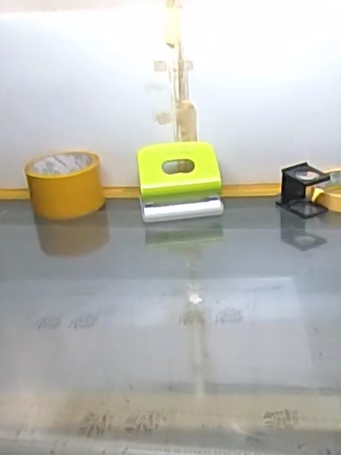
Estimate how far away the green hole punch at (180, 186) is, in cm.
71.3
